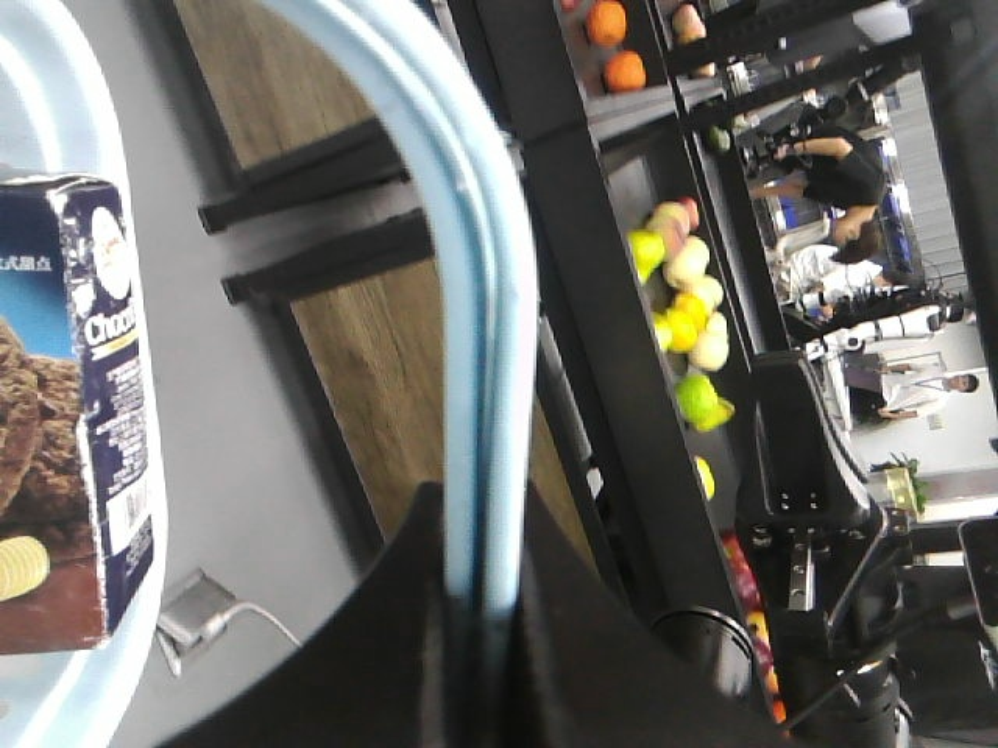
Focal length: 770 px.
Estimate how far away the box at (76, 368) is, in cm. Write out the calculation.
True size ≈ 13.4 cm
Edges: (76, 175), (76, 647)
Apparent size = 647 - 175 = 472 px
Distance from the camera = focal length × true size / apparent size = 770 × 13.4 / 472 = 21.9 cm
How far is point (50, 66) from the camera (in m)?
0.229
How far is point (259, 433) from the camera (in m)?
1.328
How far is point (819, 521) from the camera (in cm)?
34.2
